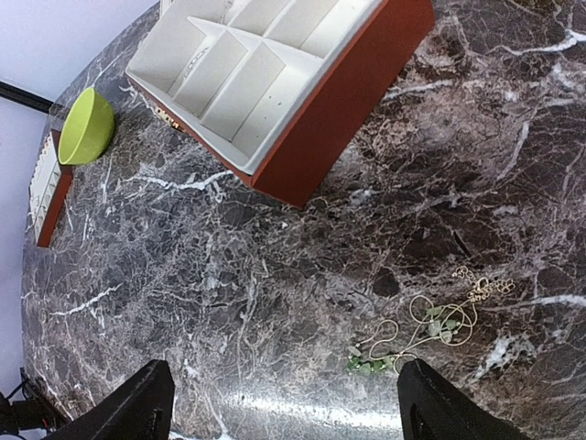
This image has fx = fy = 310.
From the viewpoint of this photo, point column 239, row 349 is 22 centimetres away.
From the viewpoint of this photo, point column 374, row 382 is 16 centimetres away.
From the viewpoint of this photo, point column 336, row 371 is 18 centimetres away.
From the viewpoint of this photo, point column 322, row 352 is 18 centimetres away.
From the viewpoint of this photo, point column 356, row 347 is 17 centimetres away.
